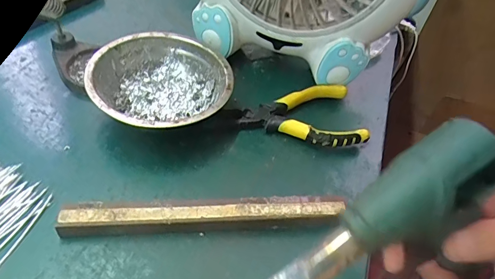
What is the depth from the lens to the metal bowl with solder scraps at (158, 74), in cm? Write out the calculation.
Edge pixels: (83, 80), (234, 80)
True size across the view: about 14.2 cm
Apparent size = 234 - 83 = 151 px
Focal length: about 370 px
Depth = focal length * true size / apparent size = 370 * 14.2 / 151 = 34.8 cm
